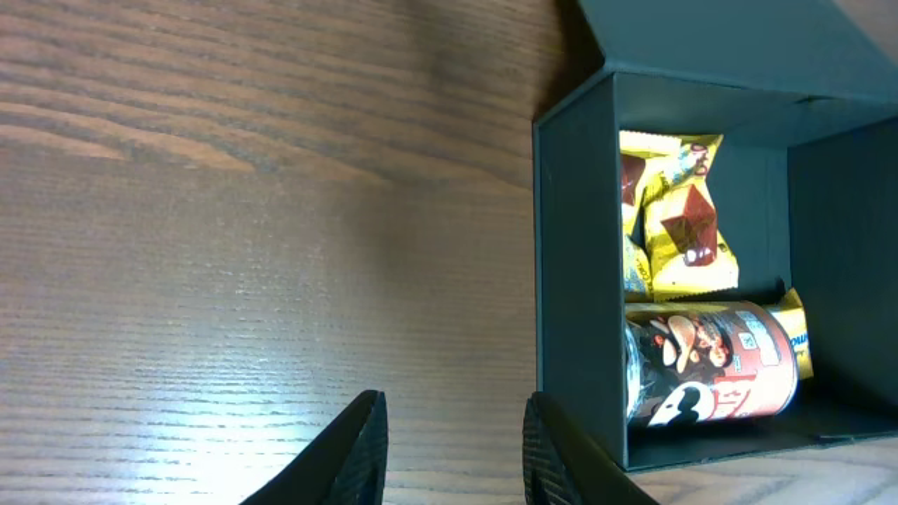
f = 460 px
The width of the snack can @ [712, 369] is 0.059m.
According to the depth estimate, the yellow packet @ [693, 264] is 0.256m from the camera.
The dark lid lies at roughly 0.245m from the camera.
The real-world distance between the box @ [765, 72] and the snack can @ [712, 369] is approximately 0.154m.
